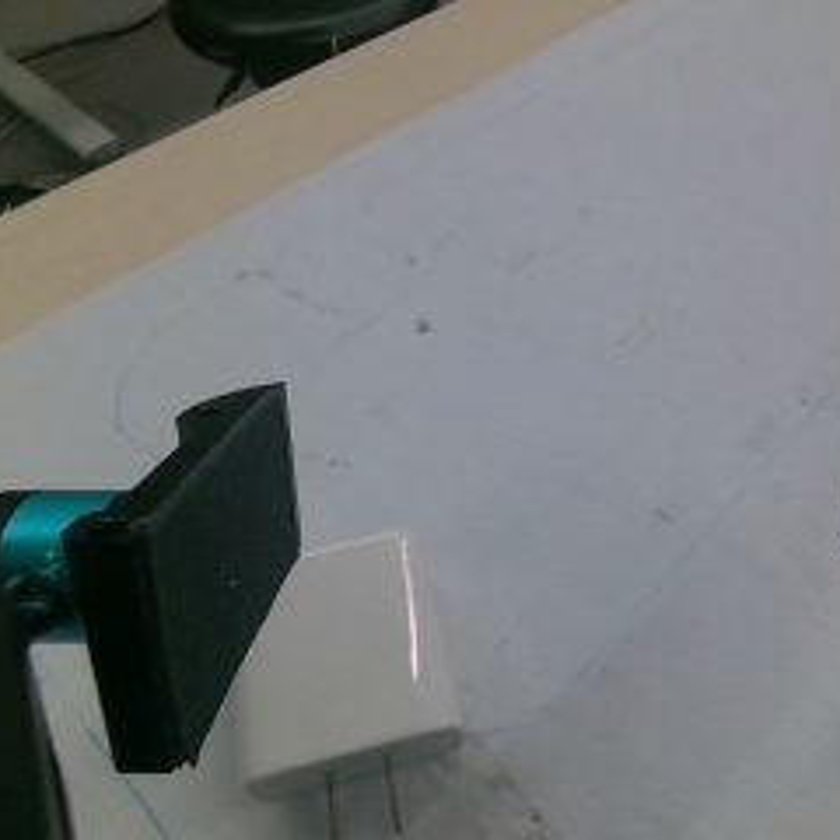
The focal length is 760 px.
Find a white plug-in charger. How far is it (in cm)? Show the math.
Pixel: (344, 694)
Edge pixels: (307, 554), (357, 772)
Span in pixels = √((357 − 307)² + (772 − 554)²) = 224 px
Physical span ≈ 4.9 cm
Depth = focal length × physical span ÷ span in pixels = 760 × 4.9 ÷ 224 = 16.6 cm
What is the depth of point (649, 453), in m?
0.229
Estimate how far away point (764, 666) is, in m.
0.193
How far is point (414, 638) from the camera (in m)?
0.167
